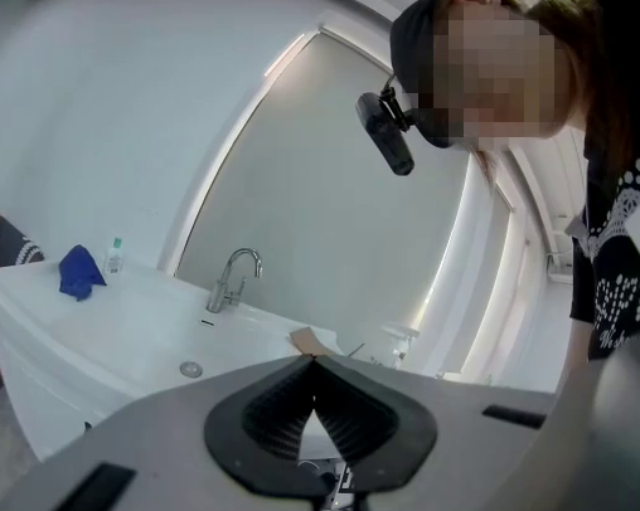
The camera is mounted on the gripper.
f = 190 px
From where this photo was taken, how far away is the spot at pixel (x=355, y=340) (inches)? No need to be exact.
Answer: 43 in
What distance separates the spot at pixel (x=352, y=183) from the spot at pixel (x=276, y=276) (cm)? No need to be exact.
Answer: 63 cm
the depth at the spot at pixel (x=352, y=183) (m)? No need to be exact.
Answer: 1.00 m
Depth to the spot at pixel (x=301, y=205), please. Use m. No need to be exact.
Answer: 0.91 m
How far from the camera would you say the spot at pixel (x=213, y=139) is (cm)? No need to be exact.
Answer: 61 cm
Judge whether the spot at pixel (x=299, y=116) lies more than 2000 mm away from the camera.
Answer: No
